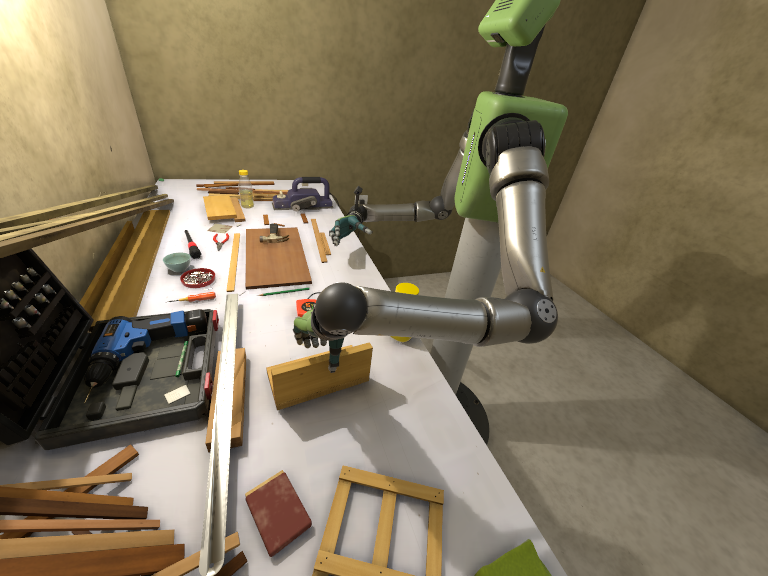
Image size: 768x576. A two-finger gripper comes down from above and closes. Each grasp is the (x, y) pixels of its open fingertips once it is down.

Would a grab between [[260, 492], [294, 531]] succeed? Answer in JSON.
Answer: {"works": false, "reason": "too_narrow"}

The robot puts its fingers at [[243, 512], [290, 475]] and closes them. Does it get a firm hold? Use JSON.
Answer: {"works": true}

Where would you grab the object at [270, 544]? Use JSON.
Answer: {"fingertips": [[248, 532], [303, 493]]}

